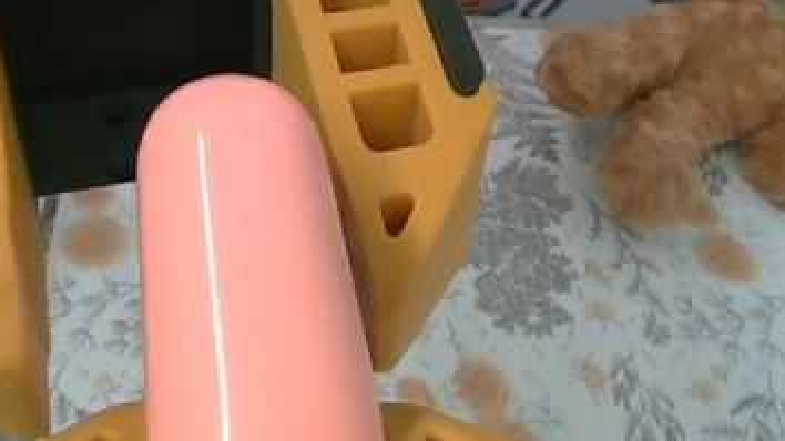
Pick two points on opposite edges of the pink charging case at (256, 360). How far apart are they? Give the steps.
Physical size ≈ 2.1 cm
Endpoints: (145, 377), (367, 345)
Size in pixels = sqrt((367 - 145)^2 + (377 - 345)^2) = 224 px
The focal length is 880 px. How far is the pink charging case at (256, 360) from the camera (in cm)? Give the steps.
Depth = focal length * physical size / size in pixels = 880 * 2.1 / 224 = 8.2 cm
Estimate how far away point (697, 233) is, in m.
0.579
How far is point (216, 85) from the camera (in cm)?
9.6
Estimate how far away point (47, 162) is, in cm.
17.2
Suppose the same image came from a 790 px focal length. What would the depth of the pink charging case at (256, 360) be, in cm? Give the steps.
Depth = focal length * physical size / size in pixels = 790 * 2.1 / 224 = 7.4 cm
